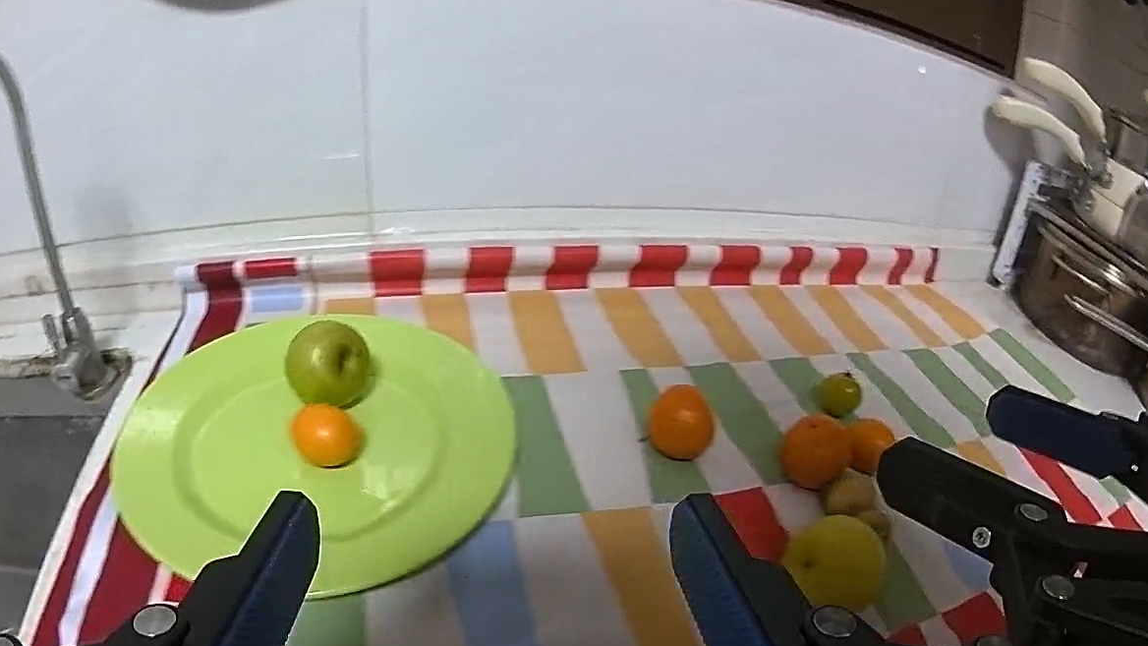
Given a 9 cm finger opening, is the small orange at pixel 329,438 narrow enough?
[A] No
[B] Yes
B
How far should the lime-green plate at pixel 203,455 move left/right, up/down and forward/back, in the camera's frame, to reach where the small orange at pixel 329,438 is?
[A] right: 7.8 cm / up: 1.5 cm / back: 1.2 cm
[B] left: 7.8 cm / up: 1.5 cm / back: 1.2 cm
A
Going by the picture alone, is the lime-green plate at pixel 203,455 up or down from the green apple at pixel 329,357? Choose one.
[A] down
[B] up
A
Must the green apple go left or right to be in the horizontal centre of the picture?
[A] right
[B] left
A
